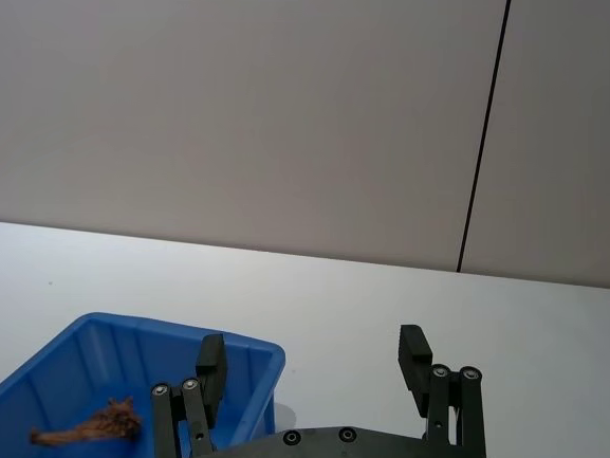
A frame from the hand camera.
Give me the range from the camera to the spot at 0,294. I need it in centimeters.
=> ~48.9 centimeters
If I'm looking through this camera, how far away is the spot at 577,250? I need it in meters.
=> ~0.502 meters
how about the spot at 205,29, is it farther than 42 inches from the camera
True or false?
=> False
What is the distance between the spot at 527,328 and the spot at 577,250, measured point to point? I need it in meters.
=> ~0.137 meters
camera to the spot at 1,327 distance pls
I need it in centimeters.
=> ~43.8 centimeters
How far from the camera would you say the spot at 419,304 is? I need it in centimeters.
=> ~47.7 centimeters
